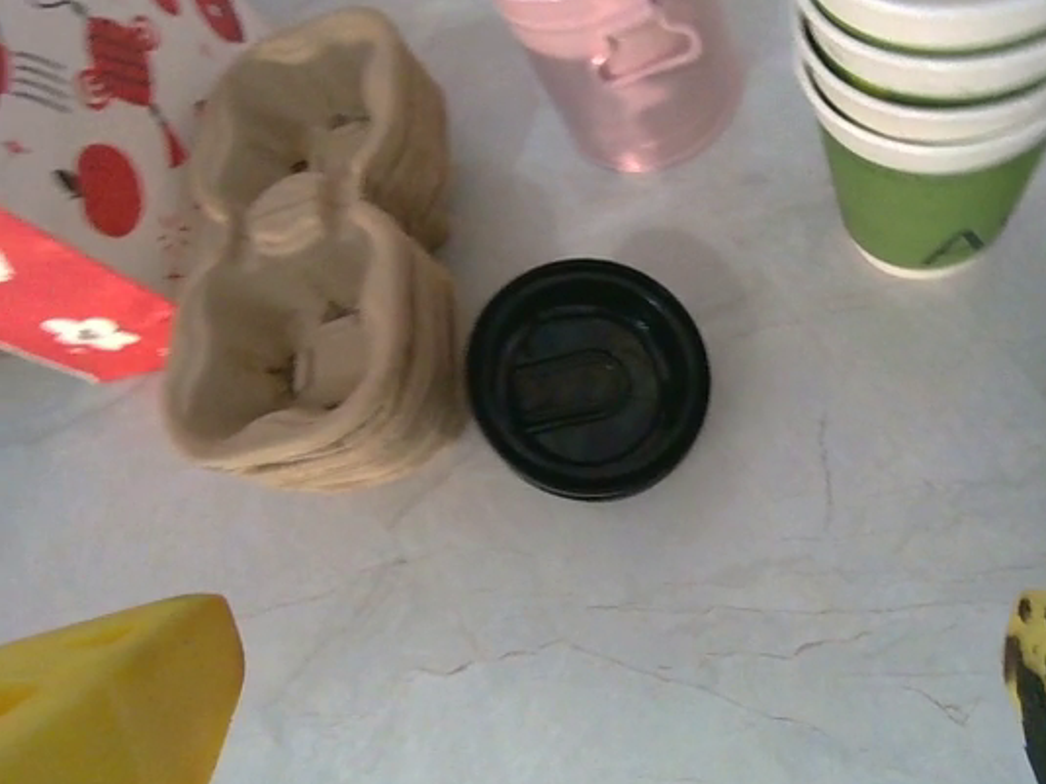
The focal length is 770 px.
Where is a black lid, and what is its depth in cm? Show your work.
Position in the image: (585, 360)
Opposite edges: (468, 380), (708, 380)
Span in the image = 708 − 468 = 240 px
Actual span ≈ 8.9 cm
Depth = focal length × actual span / span in the image = 770 × 8.9 / 240 = 28.6 cm
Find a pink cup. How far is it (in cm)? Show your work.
Position in the image: (632, 55)
Opposite edges: (549, 94), (723, 17)
Span in the image = √((723 − 549)² + (94 − 17)²) = 190 px
Actual span ≈ 8.2 cm
Depth = focal length × actual span / span in the image = 770 × 8.2 / 190 = 33.2 cm
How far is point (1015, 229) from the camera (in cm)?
31.5
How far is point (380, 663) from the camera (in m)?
0.33
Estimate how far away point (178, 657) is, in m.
0.08
